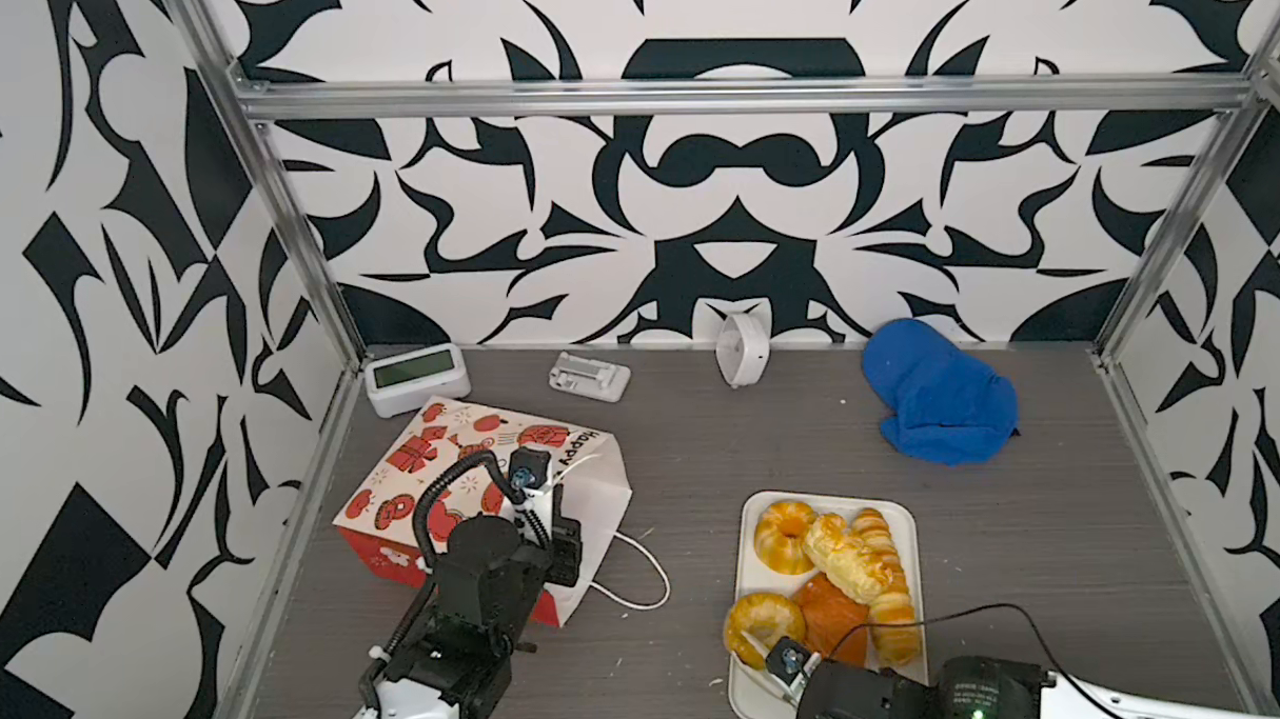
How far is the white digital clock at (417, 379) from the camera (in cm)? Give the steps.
Edge pixels: (366, 392), (468, 366)
True span ≈ 14.1 cm
Span in pixels = √((468 - 366)² + (392 - 366)²) = 105 px
Focal length ≈ 800 px
Depth = focal length · true span / span in pixels = 800 · 14.1 / 105 = 107.4 cm
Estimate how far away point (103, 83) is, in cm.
75.6
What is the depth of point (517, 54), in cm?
92.5
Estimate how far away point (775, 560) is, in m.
0.964
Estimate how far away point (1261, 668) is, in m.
0.944
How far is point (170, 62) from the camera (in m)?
0.887
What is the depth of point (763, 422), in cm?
114.1
